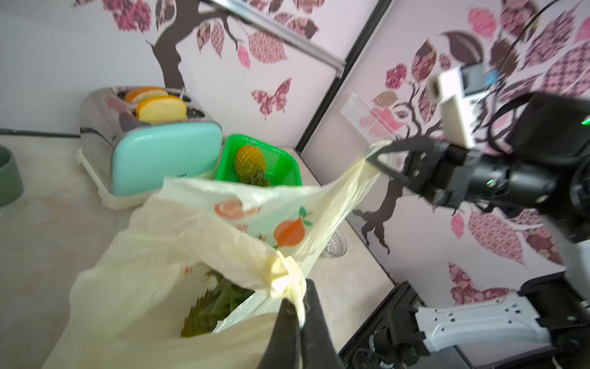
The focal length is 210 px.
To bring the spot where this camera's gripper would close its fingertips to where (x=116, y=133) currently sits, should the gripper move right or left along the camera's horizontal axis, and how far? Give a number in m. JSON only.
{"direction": "left", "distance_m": 0.329}

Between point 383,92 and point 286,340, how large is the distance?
88.3cm

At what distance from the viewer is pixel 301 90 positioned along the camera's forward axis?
2.880ft

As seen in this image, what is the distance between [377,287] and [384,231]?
0.217 metres

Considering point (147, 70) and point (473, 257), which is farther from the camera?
point (473, 257)

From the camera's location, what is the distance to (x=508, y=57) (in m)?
0.557

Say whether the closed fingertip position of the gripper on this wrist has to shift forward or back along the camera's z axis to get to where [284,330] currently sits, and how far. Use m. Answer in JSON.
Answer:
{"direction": "back", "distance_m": 0.029}

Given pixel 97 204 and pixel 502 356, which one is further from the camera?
pixel 502 356

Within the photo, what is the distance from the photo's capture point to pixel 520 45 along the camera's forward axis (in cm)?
53.9

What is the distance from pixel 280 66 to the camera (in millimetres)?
747

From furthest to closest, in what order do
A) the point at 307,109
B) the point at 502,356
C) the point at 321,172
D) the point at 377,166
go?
the point at 321,172, the point at 307,109, the point at 502,356, the point at 377,166

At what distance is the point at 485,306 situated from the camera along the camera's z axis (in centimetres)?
39.1

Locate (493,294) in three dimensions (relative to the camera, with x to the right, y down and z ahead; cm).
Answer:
(57.6, 32.4, 60.6)

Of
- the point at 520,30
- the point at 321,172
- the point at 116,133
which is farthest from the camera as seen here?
the point at 321,172

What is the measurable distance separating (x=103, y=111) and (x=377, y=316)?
31.60 inches

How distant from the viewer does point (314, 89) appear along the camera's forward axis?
91.0 cm

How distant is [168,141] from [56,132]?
349 mm

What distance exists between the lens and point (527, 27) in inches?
20.87

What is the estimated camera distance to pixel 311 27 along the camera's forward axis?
0.707m

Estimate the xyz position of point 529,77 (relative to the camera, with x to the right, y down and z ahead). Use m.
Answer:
(0.601, -0.238, 0.532)

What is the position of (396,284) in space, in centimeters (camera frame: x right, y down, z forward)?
(37.6, 38.2, 78.4)

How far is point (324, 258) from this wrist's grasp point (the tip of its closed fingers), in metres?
0.599

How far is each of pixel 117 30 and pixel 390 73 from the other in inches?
32.38

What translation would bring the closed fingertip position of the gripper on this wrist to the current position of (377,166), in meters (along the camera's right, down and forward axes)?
(0.104, -0.063, 0.173)

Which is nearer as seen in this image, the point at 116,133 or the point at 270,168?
the point at 116,133

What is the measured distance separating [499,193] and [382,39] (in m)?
0.760

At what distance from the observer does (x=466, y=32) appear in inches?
24.22
